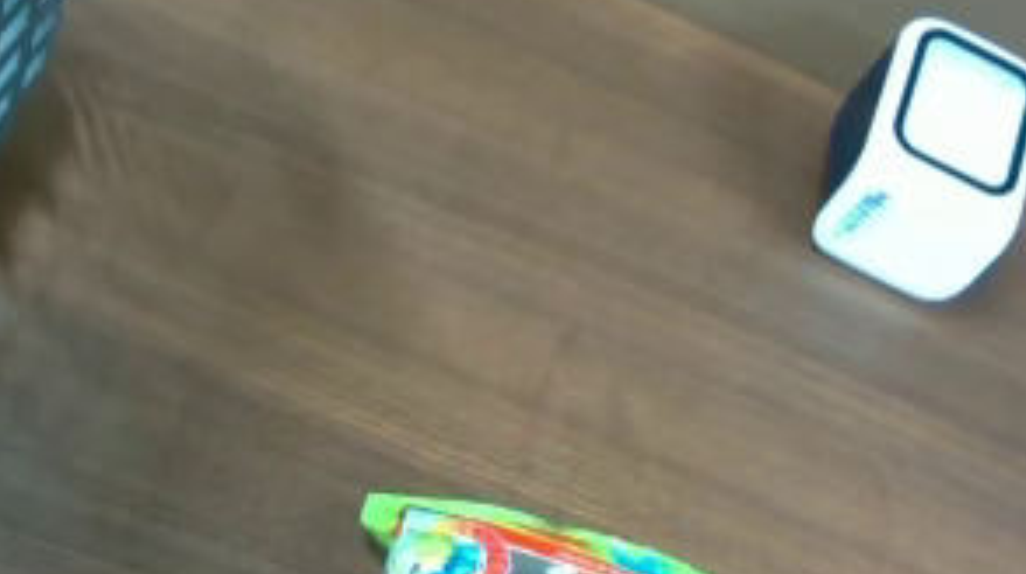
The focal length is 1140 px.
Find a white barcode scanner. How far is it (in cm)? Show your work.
Pixel: (940, 120)
Opposite edges: (872, 274), (993, 45)
Apparent span = √((993 - 872)² + (274 - 45)²) = 259 px
Real span ≈ 13.9 cm
Distance = focal length · real span / apparent span = 1140 · 13.9 / 259 = 61.2 cm
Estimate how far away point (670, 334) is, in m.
0.545
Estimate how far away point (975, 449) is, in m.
0.560
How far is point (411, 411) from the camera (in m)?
0.477
